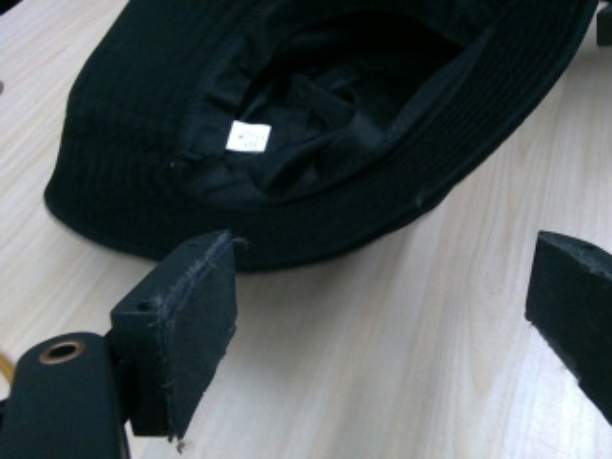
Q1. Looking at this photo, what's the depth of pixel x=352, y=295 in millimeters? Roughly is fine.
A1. Approx. 225 millimeters

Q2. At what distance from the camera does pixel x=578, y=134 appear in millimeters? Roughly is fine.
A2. Approx. 262 millimeters

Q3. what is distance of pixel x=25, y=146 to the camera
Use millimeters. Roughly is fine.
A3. Approx. 338 millimeters

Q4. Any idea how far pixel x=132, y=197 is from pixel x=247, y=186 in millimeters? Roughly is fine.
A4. Approx. 63 millimeters

